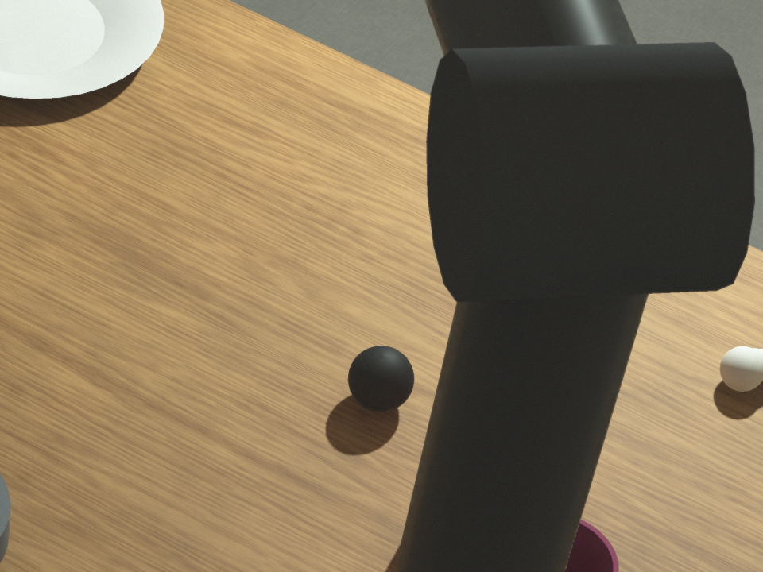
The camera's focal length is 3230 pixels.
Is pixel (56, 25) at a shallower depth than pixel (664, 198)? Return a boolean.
False
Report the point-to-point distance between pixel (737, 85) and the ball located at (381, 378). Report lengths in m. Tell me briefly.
It comes to 0.89 m.
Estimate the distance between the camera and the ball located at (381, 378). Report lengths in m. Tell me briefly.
Roughly 1.92 m from the viewpoint.
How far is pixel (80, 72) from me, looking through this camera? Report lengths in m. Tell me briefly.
Estimated at 2.13 m.
